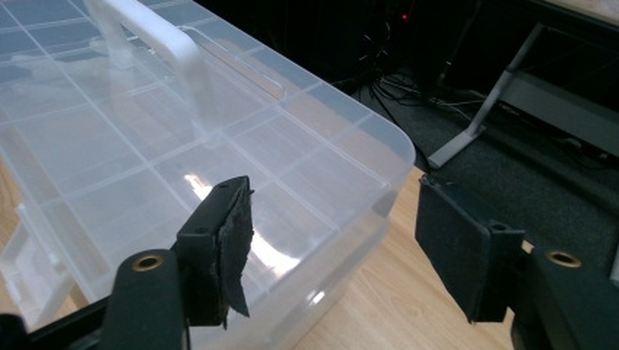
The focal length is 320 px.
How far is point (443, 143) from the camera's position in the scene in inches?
60.90

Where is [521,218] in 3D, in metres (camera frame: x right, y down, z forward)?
(0.866, 0.177, 1.281)

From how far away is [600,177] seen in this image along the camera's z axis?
59.46 inches

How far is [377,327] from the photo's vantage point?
288mm

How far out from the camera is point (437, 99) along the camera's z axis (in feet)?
5.843

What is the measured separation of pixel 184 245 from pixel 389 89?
189.4cm

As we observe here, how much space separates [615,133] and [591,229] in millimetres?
391

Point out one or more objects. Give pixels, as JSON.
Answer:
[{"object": "handle", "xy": [154, 37]}]

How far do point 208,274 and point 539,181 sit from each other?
1744 mm

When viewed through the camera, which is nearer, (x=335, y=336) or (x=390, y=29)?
(x=335, y=336)

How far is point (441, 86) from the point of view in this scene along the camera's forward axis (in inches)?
74.45

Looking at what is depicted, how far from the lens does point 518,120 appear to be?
5.766ft

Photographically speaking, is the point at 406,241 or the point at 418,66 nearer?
the point at 406,241

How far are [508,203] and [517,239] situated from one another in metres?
1.493

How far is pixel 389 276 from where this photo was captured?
1.068ft

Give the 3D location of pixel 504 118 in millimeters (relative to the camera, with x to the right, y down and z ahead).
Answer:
(1088, -311, 1755)

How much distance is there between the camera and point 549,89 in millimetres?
1288

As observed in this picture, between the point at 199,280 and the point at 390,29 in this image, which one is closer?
the point at 199,280
